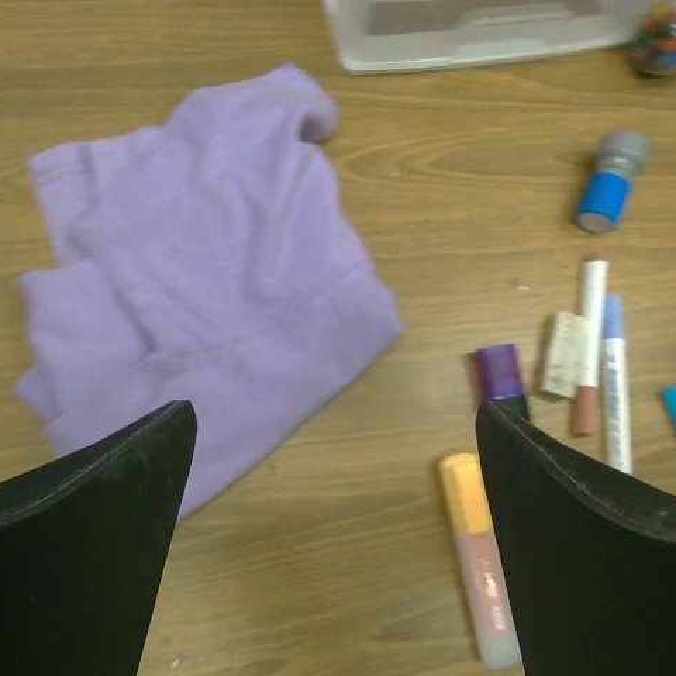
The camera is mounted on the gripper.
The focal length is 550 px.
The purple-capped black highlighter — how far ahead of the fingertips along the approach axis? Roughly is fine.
0.12 m.
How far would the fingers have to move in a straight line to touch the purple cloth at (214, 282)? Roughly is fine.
0.17 m.
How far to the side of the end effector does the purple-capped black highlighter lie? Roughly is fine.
Right 0.09 m.
